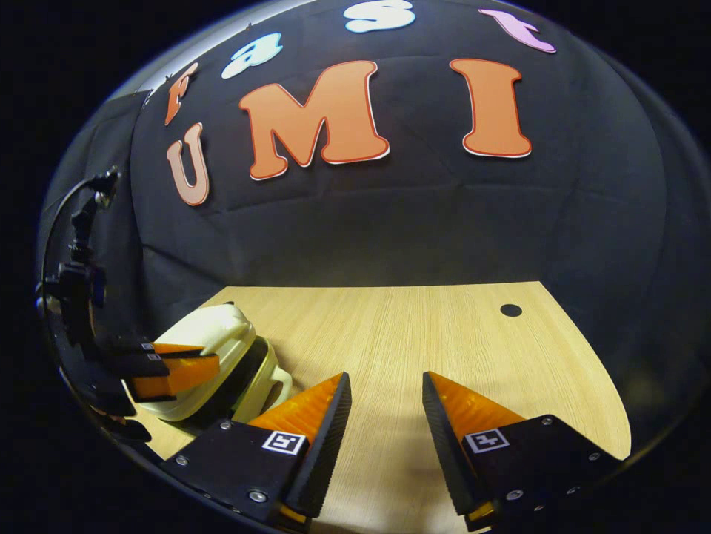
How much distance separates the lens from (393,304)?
22.26 inches

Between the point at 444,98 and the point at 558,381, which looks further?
the point at 444,98

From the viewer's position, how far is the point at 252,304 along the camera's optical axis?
2.226ft

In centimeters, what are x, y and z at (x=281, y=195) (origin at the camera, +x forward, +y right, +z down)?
(55.7, -19.1, -20.3)

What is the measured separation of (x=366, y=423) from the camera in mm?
279

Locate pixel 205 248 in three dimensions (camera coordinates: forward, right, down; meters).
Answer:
(0.736, -0.545, -0.077)

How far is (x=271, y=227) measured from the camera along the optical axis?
2.039 ft

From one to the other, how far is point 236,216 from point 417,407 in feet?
2.25

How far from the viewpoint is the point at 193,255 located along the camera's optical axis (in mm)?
768

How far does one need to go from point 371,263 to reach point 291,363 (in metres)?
0.34

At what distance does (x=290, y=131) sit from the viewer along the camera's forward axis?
17.95 inches

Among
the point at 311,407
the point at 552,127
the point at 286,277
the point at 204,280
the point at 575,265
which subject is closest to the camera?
the point at 311,407

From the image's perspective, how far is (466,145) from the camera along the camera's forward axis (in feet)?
1.26

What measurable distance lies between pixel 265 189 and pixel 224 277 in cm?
43.8

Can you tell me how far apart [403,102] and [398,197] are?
0.24 meters

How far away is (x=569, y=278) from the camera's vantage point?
1.513ft

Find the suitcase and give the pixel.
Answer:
(226, 331)

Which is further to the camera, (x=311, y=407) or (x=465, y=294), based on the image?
(x=465, y=294)
